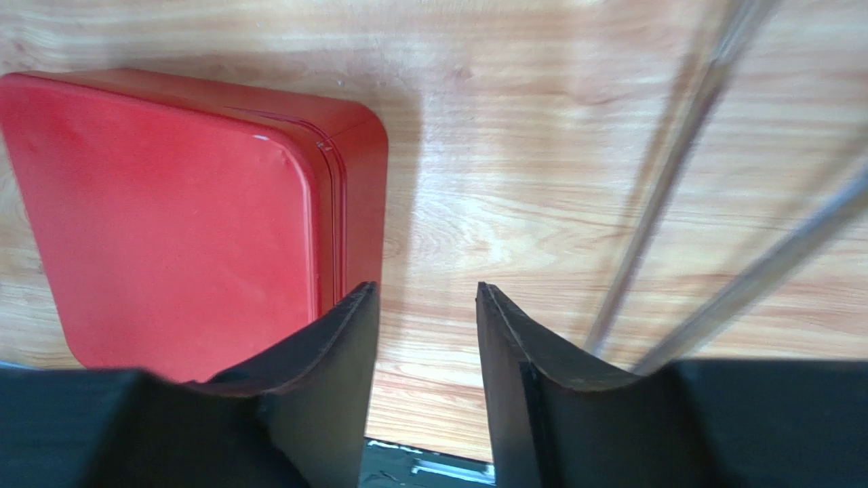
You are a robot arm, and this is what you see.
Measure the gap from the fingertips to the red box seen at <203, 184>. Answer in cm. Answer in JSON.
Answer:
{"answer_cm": 11.2}
